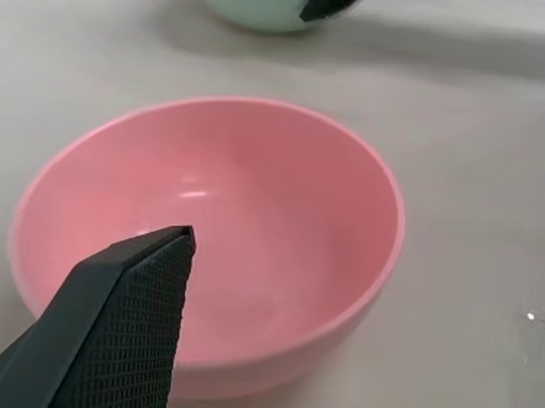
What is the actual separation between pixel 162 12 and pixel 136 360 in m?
0.417

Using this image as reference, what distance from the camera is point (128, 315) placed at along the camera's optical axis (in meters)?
0.077

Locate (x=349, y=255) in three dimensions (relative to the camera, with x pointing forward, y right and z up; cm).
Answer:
(23.4, 3.1, -2.1)

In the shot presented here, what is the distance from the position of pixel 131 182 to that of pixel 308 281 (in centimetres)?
8.7

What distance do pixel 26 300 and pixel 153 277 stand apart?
0.109 metres

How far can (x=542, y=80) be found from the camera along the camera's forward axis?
388 millimetres

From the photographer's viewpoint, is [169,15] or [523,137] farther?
[169,15]

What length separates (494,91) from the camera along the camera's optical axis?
37.6 centimetres

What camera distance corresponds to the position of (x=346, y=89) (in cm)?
37.1

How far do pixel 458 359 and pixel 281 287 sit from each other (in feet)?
0.254

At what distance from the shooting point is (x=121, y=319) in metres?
0.075

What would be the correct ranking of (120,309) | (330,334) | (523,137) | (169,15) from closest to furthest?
(120,309), (330,334), (523,137), (169,15)

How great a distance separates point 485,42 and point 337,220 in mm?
264

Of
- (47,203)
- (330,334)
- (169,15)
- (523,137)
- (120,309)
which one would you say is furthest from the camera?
(169,15)

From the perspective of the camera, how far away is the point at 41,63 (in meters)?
0.400

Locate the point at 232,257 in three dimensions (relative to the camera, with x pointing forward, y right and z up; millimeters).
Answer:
(256, -17, -23)

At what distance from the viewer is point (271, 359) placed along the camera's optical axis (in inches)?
6.49

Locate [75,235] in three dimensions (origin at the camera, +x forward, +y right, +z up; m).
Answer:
(0.230, -0.075, -0.012)

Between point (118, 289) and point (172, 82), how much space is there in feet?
1.046

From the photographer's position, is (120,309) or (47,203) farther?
(47,203)

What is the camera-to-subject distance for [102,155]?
24.3cm

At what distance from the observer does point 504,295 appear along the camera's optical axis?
25.0 centimetres

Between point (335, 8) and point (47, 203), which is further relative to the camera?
point (335, 8)
